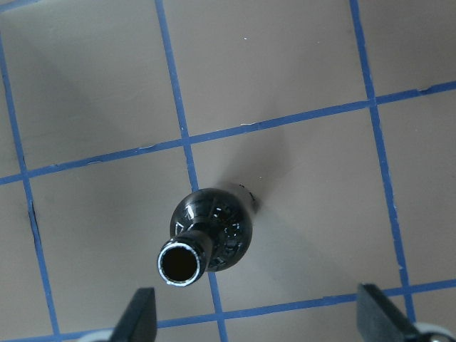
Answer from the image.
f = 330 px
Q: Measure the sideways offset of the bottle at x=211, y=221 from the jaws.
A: left: 2.7 centimetres
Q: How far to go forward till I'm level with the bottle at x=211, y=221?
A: 10.6 centimetres
